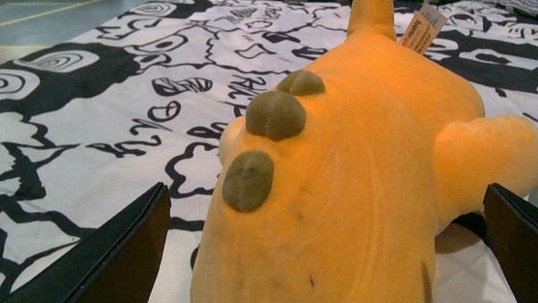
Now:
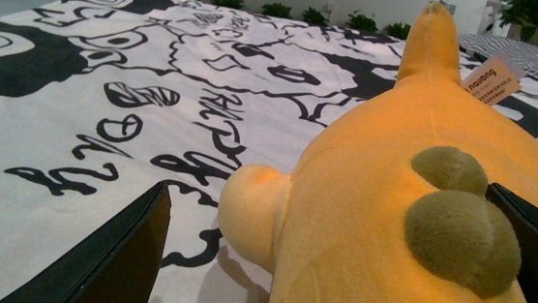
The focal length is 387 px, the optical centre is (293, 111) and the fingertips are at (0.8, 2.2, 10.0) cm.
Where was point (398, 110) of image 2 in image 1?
[322, 61]
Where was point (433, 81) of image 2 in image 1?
[362, 36]
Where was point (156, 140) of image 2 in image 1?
[191, 117]
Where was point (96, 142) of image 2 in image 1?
[146, 123]
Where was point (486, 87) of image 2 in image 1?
[418, 34]
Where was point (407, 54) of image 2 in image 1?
[351, 18]
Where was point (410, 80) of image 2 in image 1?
[349, 38]
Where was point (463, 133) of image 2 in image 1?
[353, 69]
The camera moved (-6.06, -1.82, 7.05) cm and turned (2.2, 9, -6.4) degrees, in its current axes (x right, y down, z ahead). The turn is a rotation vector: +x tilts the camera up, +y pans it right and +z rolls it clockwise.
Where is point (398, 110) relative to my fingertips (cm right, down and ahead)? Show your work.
Match in image 1: (322, 61)
Lens distortion: small
With the camera's turn undone = (322, 61) rotated by (-2.2, -9, 6.4) degrees = (266, 76)
Shift in x = 266 − 398 = -132 px
Pixels from centre = 266 − 293 = -27 px
Depth = (focal length × move right − pixels from centre × move ahead) ÷ shift = (387 × (-6.06) − (-27) × 7.05) ÷ (-132) = (-2345.22 − (-190.35)) ÷ (-132) = -2154.87 ÷ (-132) = 16.3 cm
Right of the camera = (x − centre x) × depth ÷ focal length = (398 − 293) × 16.3 ÷ 387 = 4.4 cm
Down from the camera = (y − centre y) × depth ÷ focal length = (110 − 111) × 16.3 ÷ 387 = 0.0 cm
Offset = (right, down, depth) − fingertips = (4.4, 0.0, 16.3) − (0.8, 2.2, 10.0) = (3.6, -2.2, 6.3) cm
Would closing now pinch that exact spot? no
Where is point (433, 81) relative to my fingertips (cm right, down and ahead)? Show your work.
Match in image 1: (362, 36)
Lens distortion: small
With the camera's turn undone = (362, 36) rotated by (-2.2, -9, 6.4) degrees = (307, 57)
Shift in x = 307 − 433 = -126 px
Pixels from centre = 307 − 293 = 14 px
Depth = (focal length × move right − pixels from centre × move ahead) ÷ shift = (387 × (-6.06) − 14 × 7.05) ÷ (-126) = (-2345.22 − 98.7) ÷ (-126) = -2443.92 ÷ (-126) = 19.4 cm
Right of the camera = (x − centre x) × depth ÷ focal length = (433 − 293) × 19.4 ÷ 387 = 7.0 cm
Down from the camera = (y − centre y) × depth ÷ focal length = (81 − 111) × 19.4 ÷ 387 = -1.5 cm
Offset = (right, down, depth) − fingertips = (7.0, -1.5, 19.4) − (0.8, 2.2, 10.0) = (6.2, -3.7, 9.4) cm
Would closing now pinch that exact spot? no
